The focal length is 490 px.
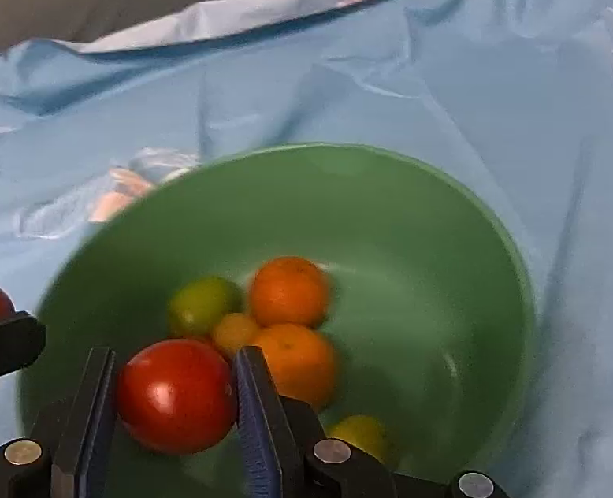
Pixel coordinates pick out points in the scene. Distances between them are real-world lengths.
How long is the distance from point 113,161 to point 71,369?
0.263 m

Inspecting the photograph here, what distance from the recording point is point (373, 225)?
251mm

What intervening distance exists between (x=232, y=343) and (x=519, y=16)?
48.8 cm

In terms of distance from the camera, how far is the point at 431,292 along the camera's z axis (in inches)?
9.35

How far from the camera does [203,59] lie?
1.765 ft

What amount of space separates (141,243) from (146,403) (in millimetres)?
157

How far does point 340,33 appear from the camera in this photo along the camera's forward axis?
504mm

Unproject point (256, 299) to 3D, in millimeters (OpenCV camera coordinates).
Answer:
(-25, 26, 243)

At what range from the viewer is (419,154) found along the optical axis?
1.157ft

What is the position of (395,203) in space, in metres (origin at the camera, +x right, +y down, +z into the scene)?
(0.044, -0.022, 0.238)

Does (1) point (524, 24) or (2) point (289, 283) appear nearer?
(2) point (289, 283)

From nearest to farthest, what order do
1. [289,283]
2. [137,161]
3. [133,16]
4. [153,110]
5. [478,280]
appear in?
[478,280]
[289,283]
[137,161]
[153,110]
[133,16]

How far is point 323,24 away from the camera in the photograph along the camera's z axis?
0.528 metres

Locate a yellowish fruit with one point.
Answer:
(356,436)

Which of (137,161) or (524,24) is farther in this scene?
(524,24)

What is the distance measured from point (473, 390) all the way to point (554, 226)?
0.146 meters

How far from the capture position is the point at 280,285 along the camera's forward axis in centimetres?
23.9

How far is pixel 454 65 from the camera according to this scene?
0.444m
